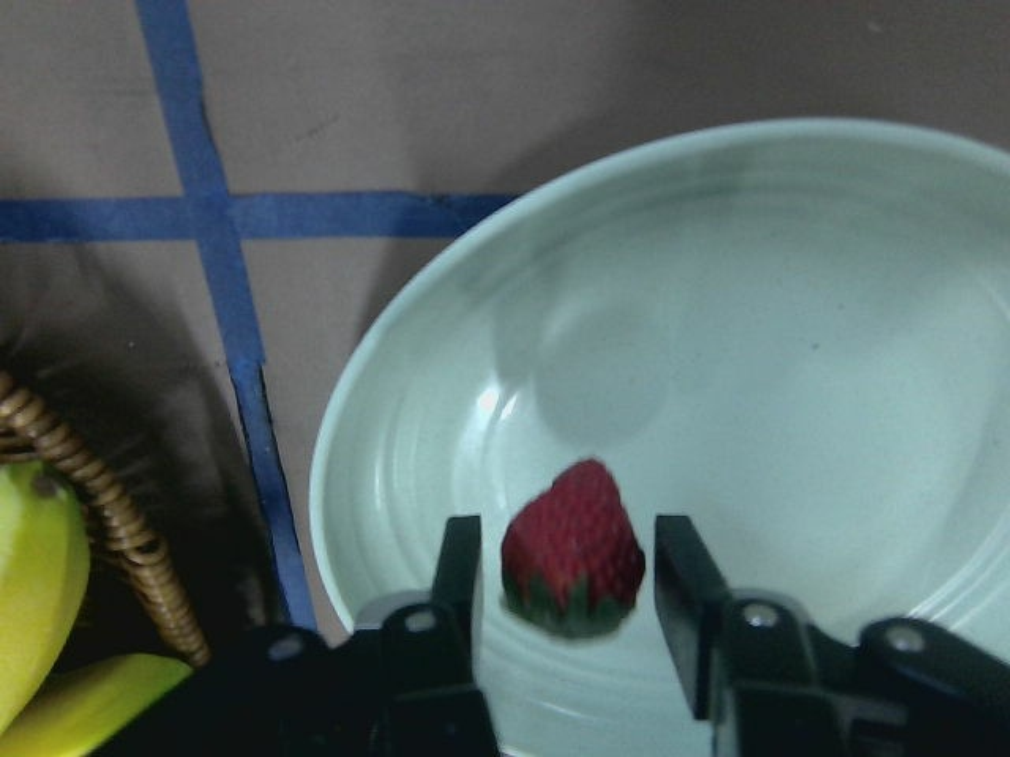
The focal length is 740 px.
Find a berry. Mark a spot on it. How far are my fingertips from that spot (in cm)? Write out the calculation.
Where the fingertips would meet: at (570, 555), depth: about 15.9 cm
Berry: at (575, 548), depth: about 14.1 cm
Forward = object depth - fingertip depth = 14.1 - 15.9 = -1.8 cm
Right of the fingertips: about 0.0 cm
Down from the fingertips: about -0.6 cm
Distance = sqrt(forward^2 + right^2 + down^2) = sqrt((-1.8)^2 + 0.0^2 + (-0.6)^2) = 1.9 cm
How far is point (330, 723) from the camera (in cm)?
10.2
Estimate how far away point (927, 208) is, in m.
0.137
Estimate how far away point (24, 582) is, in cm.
13.8
